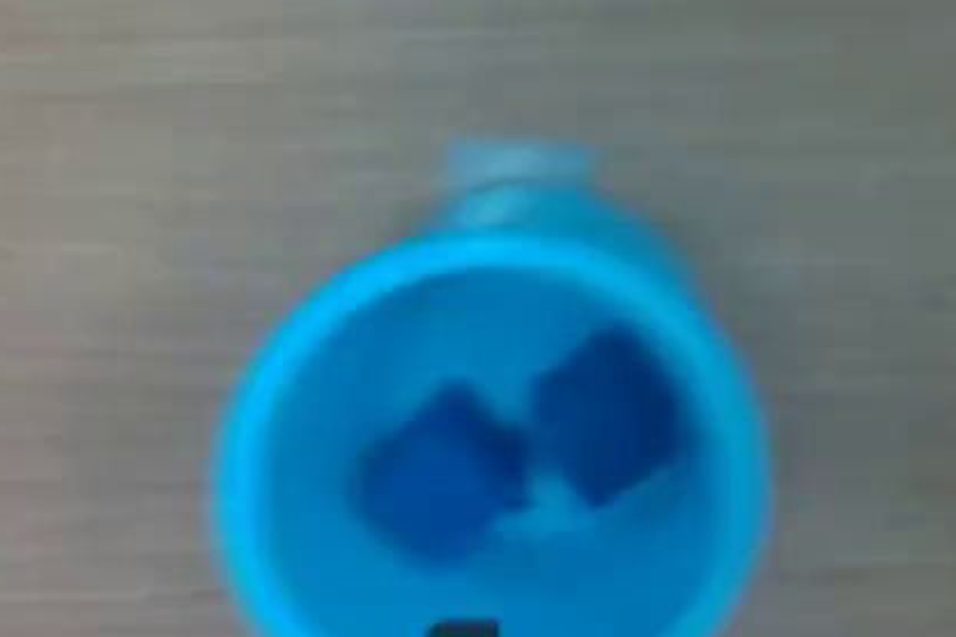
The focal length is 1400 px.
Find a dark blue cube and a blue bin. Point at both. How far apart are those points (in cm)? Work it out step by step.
Dark blue cube: at (605, 415), depth ≈ 30.4 cm
Blue bin: at (605, 599), depth ≈ 29.1 cm
Gap in the image plane ≈ 3.5 cm
Depth gap = 30.4 − 29.1 = 1.3 cm
Straight-line distance = √(gap in the image plane² + depth gap²) = √(3.5² + 1.3²) = 3.7 cm
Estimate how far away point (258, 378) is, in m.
0.26
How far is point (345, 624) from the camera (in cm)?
27.9
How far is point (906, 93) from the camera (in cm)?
31.2
